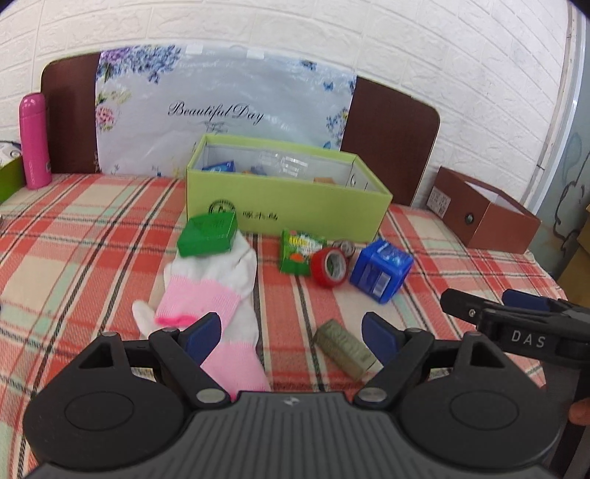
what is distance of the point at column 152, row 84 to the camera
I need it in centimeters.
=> 37.2 centimeters, roughly.
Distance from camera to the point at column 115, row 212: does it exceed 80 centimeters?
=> no
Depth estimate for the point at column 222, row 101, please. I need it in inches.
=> 16.4 inches or so.
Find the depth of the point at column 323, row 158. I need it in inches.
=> Estimated at 18.6 inches.
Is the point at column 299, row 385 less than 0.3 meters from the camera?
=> yes
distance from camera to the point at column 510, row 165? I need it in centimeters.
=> The point at column 510, row 165 sits about 58.7 centimeters away.
